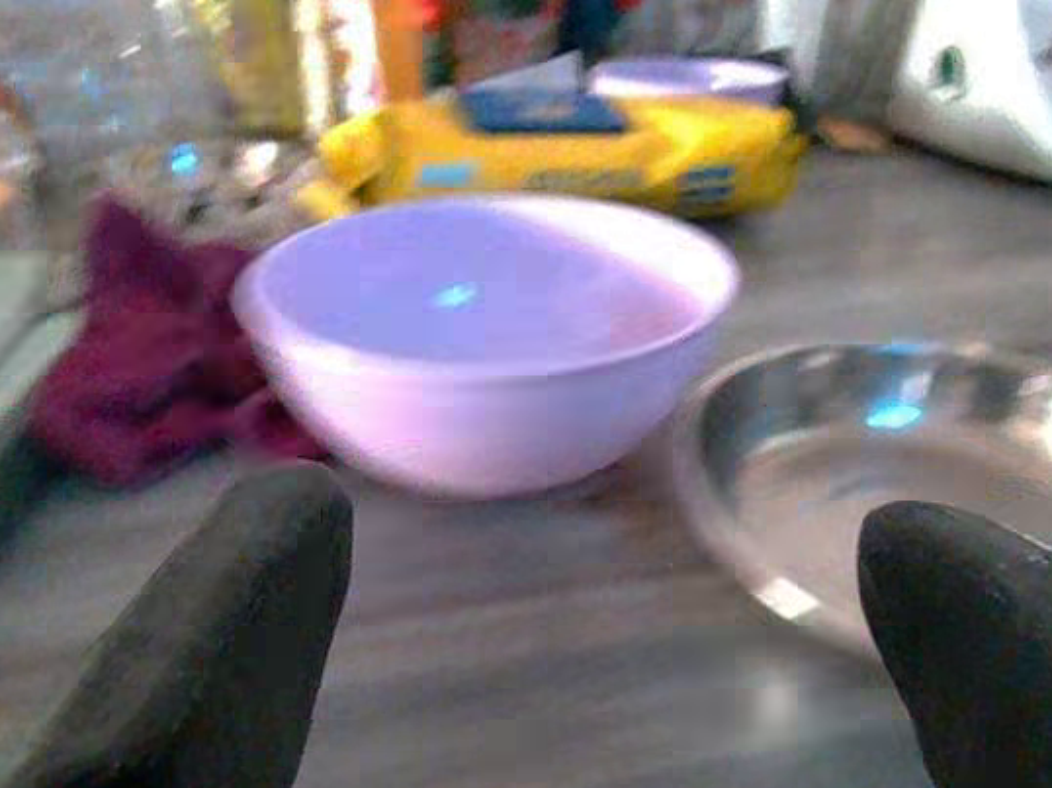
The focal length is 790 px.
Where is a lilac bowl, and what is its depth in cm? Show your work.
Position in the image: (501, 390)
Edge pixels: (257, 346), (708, 346)
Apparent size = 708 - 257 = 451 px
Actual size ≈ 11.6 cm
Depth = focal length × actual size / apparent size = 790 × 11.6 / 451 = 20.3 cm
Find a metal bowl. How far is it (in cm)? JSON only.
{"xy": [796, 440], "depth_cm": 24.8}
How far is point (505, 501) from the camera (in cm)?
22.7
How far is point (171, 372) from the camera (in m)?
0.247
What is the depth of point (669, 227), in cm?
25.3
